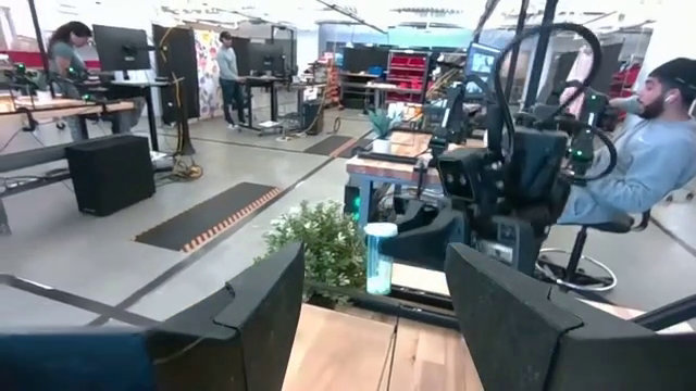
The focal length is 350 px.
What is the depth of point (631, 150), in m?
1.588
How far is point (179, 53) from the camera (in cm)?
439.7
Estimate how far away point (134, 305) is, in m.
1.903
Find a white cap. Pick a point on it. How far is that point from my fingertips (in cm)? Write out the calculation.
Where the fingertips would meet: at (383, 259), depth: about 11.0 cm
White cap: at (383, 229), depth: about 30.3 cm
Forward = object depth - fingertip depth = 30.3 - 11.0 = 19.3 cm
Right of the fingertips: about 1.8 cm
Down from the fingertips: about 0.8 cm
Total distance = sqrt(forward^2 + right^2 + down^2) = sqrt(19.3^2 + 1.8^2 + 0.8^2) = 19.4 cm
